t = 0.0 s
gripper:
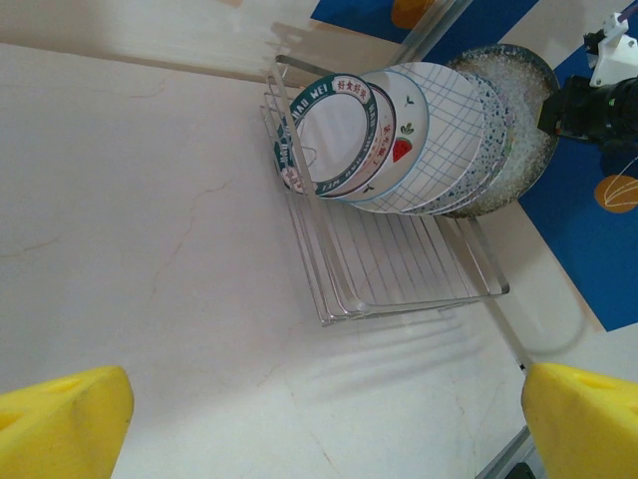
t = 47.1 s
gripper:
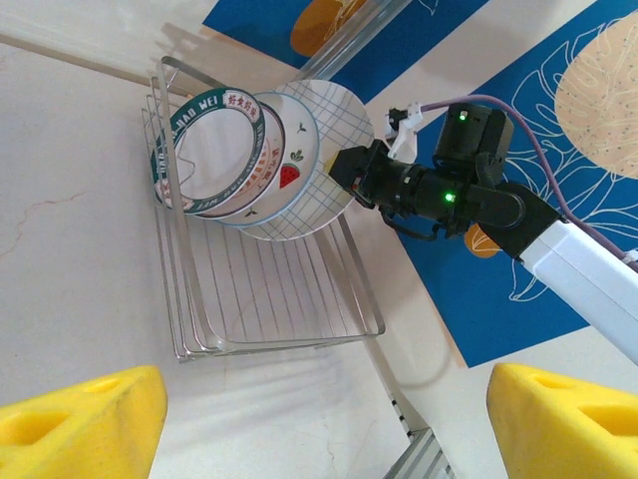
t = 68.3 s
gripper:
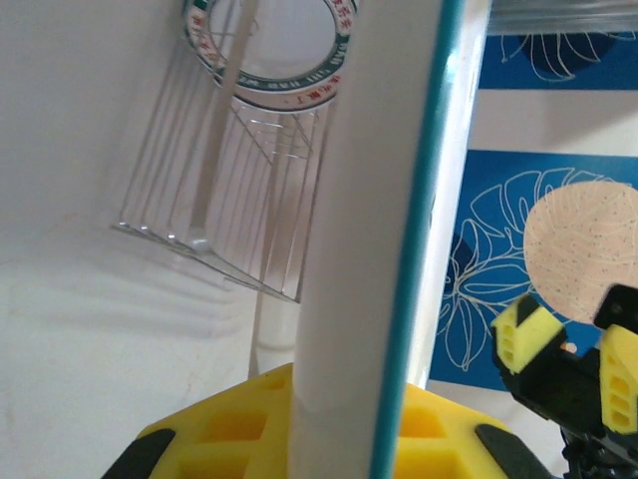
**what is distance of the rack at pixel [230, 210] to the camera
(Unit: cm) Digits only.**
56.4

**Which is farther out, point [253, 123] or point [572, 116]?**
point [572, 116]

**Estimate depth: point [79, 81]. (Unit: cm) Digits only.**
30.0

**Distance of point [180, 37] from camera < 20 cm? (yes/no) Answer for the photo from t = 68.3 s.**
no

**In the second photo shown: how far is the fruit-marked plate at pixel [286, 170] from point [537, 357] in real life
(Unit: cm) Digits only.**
50.2

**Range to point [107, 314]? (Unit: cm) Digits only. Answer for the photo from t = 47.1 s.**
40.7

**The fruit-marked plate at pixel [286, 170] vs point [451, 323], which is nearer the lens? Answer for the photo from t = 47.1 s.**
fruit-marked plate at pixel [286, 170]

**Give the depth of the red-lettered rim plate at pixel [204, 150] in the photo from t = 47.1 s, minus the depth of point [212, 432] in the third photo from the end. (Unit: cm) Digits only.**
14.2

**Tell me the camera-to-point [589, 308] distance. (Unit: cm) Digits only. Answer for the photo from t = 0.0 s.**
66.2

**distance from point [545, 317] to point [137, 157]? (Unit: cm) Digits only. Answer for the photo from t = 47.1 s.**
66.6

